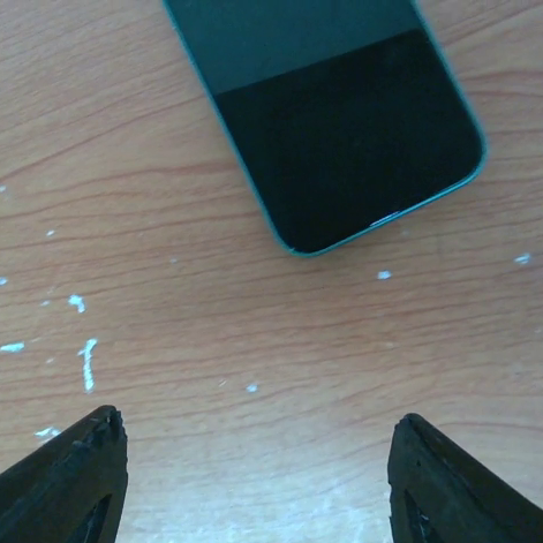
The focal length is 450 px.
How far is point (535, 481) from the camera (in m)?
0.140
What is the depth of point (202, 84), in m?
0.162
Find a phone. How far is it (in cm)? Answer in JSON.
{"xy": [345, 114], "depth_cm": 14.4}
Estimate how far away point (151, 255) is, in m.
0.166
